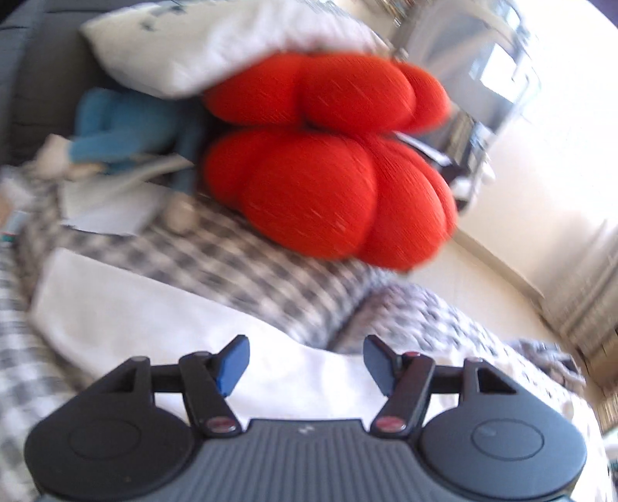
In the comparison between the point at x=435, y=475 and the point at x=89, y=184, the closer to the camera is the point at x=435, y=475.
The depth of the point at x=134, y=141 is 29.3 cm.
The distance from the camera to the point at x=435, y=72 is 57.0 cm.
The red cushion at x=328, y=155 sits 27.0 cm from the camera.
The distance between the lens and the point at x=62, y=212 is 23.9 cm.
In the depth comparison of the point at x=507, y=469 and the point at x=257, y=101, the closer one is the point at x=507, y=469.
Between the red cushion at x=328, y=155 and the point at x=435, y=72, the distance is 60.1 cm.
